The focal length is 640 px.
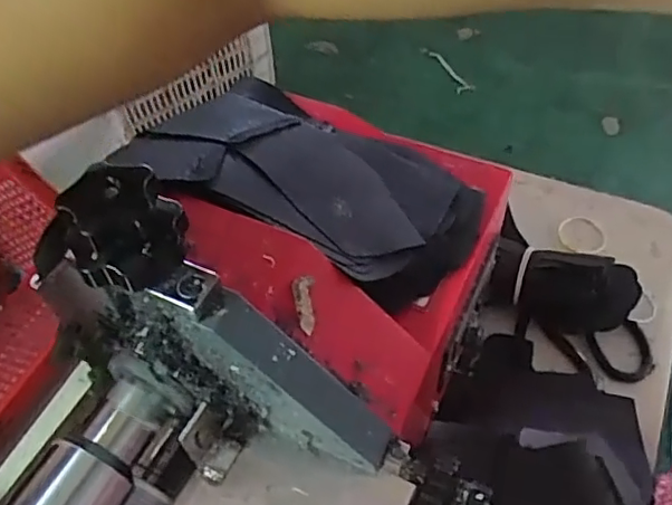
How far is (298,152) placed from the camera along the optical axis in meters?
0.382

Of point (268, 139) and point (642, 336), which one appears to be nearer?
point (268, 139)

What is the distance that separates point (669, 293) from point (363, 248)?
1.275ft

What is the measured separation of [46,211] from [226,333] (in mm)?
374

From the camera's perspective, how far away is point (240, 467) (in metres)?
0.312

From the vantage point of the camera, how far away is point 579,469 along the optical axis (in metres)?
0.407

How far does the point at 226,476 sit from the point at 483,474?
0.595ft

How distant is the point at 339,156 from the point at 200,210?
0.356 ft

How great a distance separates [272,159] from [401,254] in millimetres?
91

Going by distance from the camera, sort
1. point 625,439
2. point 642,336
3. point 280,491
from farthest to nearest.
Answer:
point 642,336 > point 625,439 > point 280,491

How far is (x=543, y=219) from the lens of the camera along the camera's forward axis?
64.6 centimetres

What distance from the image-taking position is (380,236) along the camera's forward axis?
1.165 ft

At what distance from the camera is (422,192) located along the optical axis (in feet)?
1.332

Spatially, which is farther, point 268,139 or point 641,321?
point 641,321

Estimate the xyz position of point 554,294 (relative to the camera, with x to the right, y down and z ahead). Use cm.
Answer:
(18.4, 3.5, 53.8)

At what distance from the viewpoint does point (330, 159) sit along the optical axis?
1.288ft

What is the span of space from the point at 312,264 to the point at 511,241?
0.313 metres

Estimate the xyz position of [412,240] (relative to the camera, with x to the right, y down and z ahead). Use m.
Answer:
(0.044, -0.007, 0.369)

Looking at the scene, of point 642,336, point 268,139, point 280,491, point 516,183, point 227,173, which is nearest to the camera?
point 280,491

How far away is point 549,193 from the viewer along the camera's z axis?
2.170 feet

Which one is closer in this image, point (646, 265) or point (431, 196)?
point (431, 196)

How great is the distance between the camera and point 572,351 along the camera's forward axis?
0.555 m

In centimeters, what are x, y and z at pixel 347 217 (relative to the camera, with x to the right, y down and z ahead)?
(0.7, -2.0, 35.6)
